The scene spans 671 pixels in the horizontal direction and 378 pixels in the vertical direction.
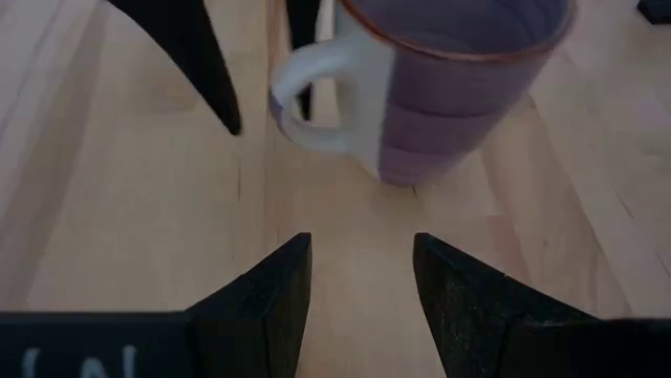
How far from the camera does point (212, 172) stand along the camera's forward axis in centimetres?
20.1

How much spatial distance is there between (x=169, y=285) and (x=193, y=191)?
5.3cm

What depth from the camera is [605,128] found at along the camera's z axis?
0.229m

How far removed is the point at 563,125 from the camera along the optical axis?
0.229 meters

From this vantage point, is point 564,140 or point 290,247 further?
point 564,140

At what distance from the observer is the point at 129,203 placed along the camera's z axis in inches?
7.46

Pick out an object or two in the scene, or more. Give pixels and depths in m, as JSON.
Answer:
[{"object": "mug", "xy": [440, 84], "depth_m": 0.112}]

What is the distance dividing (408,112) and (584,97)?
7.62 inches

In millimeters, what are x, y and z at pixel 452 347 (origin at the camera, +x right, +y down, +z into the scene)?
(27, 37, 81)

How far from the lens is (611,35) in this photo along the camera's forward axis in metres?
0.275

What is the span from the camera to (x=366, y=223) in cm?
19.0

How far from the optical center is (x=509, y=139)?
0.222 metres

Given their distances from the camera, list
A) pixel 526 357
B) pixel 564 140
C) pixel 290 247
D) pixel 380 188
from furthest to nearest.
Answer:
pixel 564 140, pixel 380 188, pixel 290 247, pixel 526 357

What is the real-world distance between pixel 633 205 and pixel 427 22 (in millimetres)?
167

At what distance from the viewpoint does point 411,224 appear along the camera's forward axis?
0.626 feet

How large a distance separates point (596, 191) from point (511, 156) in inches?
2.10

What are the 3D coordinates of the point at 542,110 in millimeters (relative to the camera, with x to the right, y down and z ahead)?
(143, -57, 235)

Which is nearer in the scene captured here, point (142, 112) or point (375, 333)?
point (375, 333)
